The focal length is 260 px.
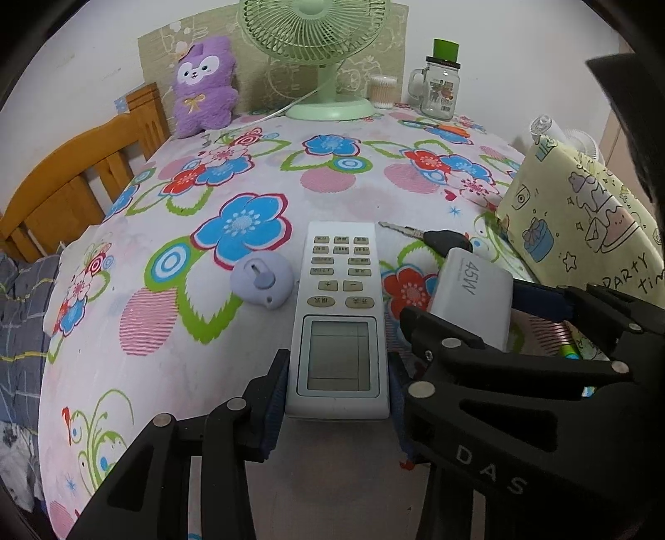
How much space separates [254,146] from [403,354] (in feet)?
1.05

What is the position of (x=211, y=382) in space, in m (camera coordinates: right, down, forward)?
(-0.066, 0.049, 0.119)

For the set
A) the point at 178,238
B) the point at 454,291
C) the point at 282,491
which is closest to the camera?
the point at 282,491

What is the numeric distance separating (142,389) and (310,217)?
172 millimetres

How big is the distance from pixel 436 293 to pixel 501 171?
0.29 m

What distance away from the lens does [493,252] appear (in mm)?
175

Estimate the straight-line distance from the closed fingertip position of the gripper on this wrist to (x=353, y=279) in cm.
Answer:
4.2

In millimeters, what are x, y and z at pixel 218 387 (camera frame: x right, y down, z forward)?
(-62, 51, 118)

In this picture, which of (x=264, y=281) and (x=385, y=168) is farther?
(x=385, y=168)

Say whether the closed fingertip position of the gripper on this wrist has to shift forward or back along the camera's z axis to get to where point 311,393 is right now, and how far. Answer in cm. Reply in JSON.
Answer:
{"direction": "back", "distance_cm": 3.0}

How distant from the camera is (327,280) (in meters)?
0.13

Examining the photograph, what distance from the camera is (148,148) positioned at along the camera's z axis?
0.40m

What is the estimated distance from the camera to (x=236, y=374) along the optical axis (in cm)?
12.3

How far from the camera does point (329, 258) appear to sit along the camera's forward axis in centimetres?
14.2

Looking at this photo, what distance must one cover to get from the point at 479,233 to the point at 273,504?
0.774ft

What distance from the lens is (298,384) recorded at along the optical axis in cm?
10.3

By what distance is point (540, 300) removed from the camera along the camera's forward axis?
0.11 metres

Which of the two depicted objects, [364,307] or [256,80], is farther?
[256,80]

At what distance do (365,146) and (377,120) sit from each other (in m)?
0.14

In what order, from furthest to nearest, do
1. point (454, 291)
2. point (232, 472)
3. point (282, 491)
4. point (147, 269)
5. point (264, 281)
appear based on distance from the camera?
point (147, 269), point (264, 281), point (454, 291), point (282, 491), point (232, 472)

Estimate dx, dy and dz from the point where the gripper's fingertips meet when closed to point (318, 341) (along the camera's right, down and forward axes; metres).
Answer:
(-0.007, -0.011, -0.016)

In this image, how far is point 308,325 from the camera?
0.391 ft

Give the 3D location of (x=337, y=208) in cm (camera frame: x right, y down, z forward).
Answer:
(0.2, -6.7, 20.3)

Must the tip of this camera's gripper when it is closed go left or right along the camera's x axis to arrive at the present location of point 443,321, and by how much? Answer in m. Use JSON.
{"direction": "right", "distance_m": 0.045}

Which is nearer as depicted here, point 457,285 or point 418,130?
point 457,285

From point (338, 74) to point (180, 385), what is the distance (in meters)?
0.62

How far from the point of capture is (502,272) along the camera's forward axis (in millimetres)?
126
